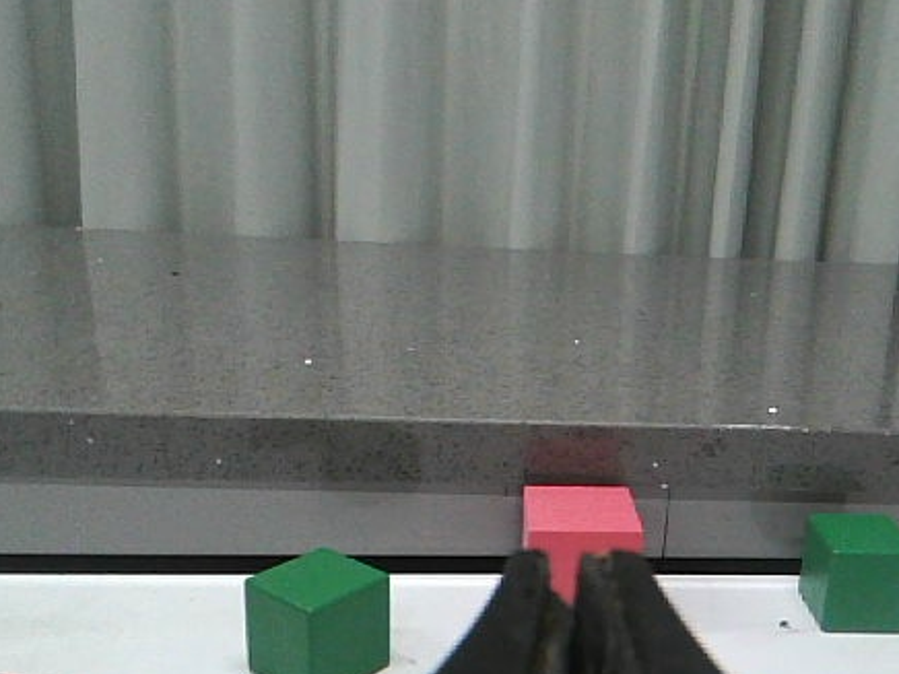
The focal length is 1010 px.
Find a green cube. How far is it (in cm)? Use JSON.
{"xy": [318, 609], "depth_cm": 45.2}
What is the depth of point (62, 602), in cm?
53.8
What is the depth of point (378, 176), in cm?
112.9
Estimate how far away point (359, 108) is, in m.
1.11
